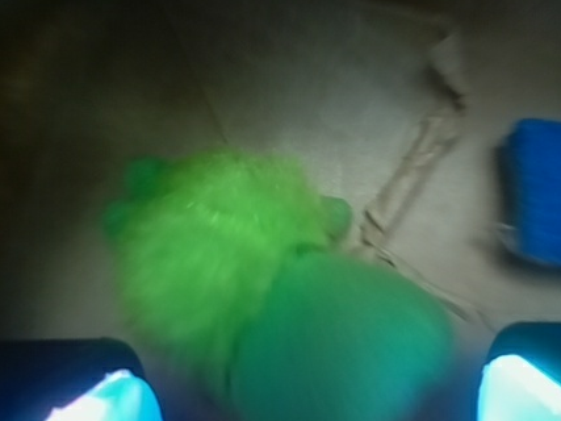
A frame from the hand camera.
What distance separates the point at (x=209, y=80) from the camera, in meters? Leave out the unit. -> 0.121
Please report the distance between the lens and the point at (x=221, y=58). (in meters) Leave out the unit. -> 0.121
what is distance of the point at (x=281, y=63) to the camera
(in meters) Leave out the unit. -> 0.120
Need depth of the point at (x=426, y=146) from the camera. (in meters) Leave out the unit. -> 0.113
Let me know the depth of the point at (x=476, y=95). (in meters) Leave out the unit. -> 0.113
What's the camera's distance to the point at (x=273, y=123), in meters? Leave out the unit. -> 0.118
